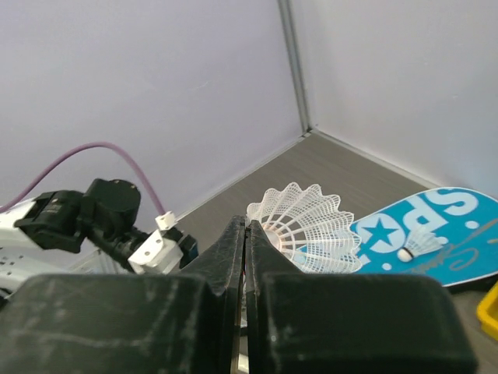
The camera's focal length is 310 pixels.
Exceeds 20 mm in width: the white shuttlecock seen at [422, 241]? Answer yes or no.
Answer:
Yes
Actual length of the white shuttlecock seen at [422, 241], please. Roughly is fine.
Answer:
Approximately 70 mm
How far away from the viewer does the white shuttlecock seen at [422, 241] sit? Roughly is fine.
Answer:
Approximately 595 mm
